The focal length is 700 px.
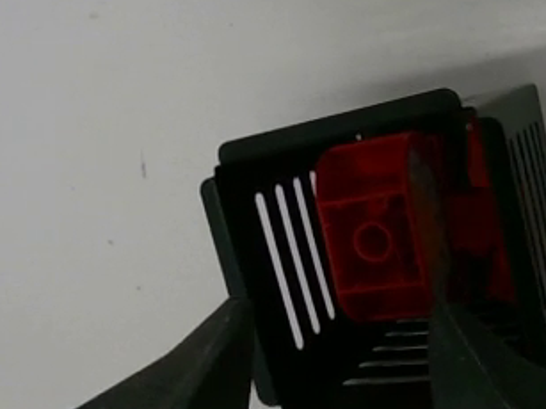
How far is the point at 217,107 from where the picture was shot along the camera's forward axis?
31.5 cm

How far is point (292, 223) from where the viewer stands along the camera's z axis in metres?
0.224

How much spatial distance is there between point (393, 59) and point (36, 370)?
272 millimetres

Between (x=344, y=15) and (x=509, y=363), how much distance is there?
0.204 meters

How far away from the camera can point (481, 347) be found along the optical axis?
107 mm

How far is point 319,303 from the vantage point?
0.755 feet

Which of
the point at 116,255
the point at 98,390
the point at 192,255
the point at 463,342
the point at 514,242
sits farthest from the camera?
the point at 98,390

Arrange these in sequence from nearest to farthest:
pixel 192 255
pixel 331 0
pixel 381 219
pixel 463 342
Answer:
pixel 463 342
pixel 381 219
pixel 331 0
pixel 192 255

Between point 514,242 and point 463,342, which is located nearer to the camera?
point 463,342

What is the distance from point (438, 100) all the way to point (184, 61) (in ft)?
0.590

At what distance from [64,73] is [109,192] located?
0.201 ft

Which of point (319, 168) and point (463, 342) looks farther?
point (319, 168)

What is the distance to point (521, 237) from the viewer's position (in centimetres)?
16.3

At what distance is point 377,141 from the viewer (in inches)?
8.82

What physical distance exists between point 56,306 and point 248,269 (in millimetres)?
221

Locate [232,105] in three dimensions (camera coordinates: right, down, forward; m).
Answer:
(-0.017, -0.043, 0.311)

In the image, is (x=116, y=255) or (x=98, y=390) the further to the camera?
(x=98, y=390)

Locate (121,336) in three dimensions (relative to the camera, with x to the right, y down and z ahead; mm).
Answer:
(-77, 69, 373)

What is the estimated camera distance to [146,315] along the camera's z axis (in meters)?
0.362

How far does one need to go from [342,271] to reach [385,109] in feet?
0.249

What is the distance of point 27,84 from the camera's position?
365 mm

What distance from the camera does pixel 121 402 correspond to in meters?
0.092

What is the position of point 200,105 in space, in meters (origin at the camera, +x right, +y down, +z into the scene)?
(-0.032, -0.044, 0.319)
